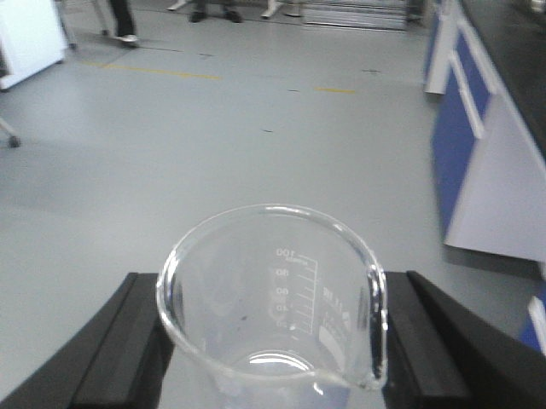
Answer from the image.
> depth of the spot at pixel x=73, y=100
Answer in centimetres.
268.1 centimetres
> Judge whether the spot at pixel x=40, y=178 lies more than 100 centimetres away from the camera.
yes
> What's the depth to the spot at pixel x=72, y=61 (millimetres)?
3240 millimetres
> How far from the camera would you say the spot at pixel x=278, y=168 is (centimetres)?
207.4 centimetres
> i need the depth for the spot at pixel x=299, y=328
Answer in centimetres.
14.3 centimetres
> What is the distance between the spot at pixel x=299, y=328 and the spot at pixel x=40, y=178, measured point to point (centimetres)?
211.9 centimetres
